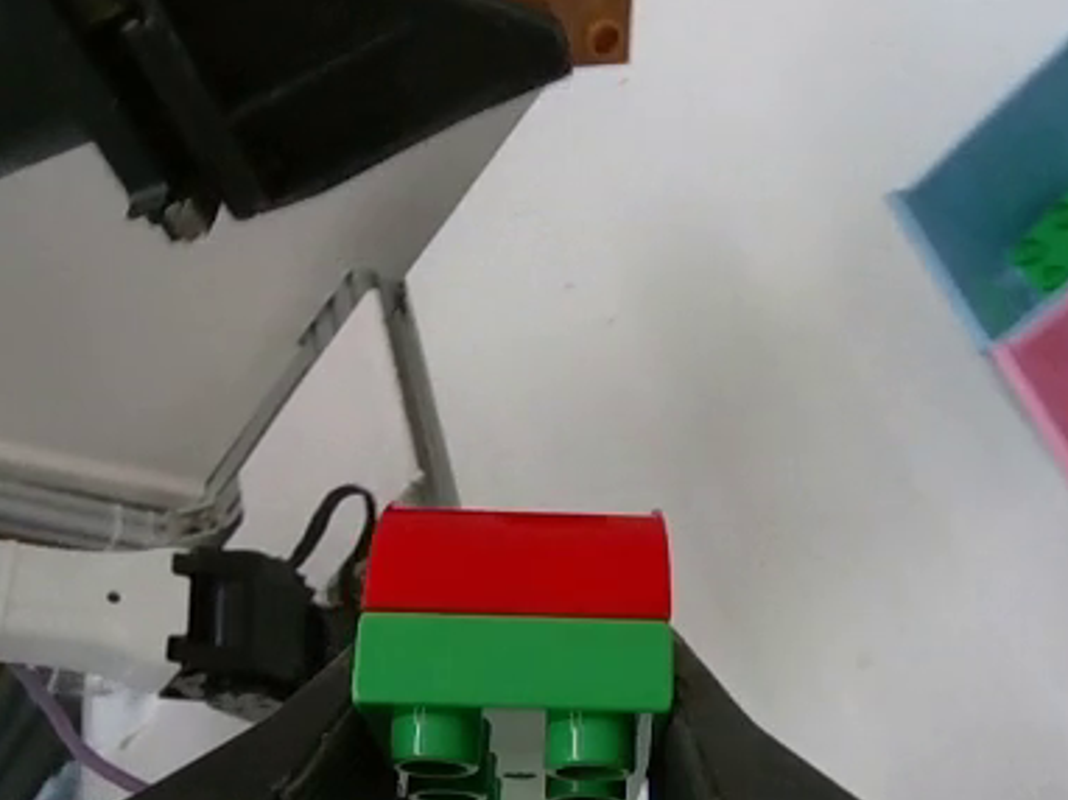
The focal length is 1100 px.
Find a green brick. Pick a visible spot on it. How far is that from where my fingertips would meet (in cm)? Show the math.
Where the fingertips would meet: at (527, 650), depth ≈ 14.9 cm
Green brick: at (415, 658), depth ≈ 11.0 cm
Ahead = object depth − fingertip depth = 11.0 − 14.9 = -3.9 cm
Right of the fingertips ≈ -1.0 cm
Down from the fingertips ≈ -0.3 cm
Distance = √(ahead² + right² + down²) = √((-3.9)² + (-1.0)² + (-0.3)²) = 4.0 cm
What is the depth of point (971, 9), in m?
0.455
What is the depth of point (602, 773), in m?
0.115
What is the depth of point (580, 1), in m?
0.251
